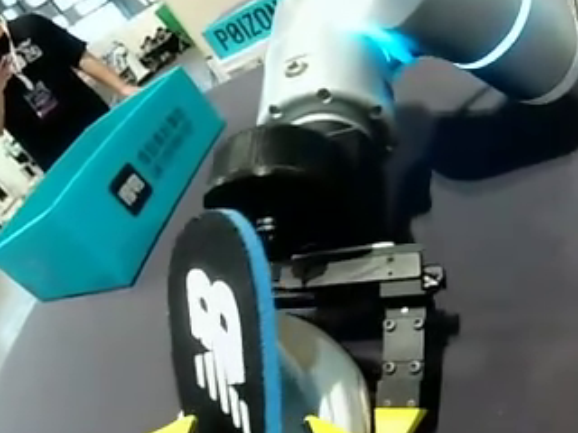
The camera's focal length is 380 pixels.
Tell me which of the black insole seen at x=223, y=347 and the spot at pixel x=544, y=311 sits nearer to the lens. The black insole seen at x=223, y=347 is nearer the lens.
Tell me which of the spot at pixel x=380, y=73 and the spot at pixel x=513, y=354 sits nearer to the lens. The spot at pixel x=513, y=354 is nearer the lens.
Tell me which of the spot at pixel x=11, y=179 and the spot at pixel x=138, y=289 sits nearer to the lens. The spot at pixel x=138, y=289 is nearer the lens.
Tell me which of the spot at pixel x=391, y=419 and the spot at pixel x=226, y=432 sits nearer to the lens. The spot at pixel x=226, y=432 is nearer the lens.
